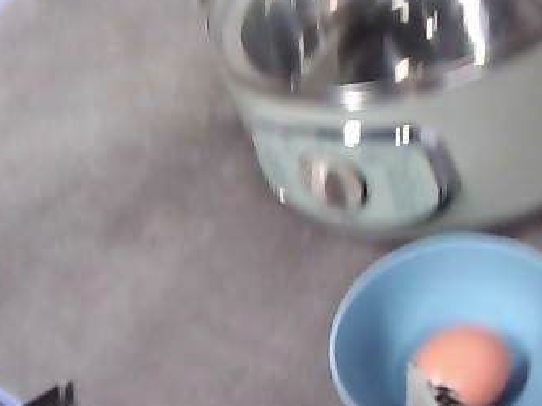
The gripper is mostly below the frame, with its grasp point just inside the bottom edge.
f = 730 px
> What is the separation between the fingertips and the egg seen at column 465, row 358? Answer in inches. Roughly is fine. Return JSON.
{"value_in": 10}
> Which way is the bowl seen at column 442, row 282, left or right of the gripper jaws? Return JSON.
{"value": "right"}
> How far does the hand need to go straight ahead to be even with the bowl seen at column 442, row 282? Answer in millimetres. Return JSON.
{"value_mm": 251}
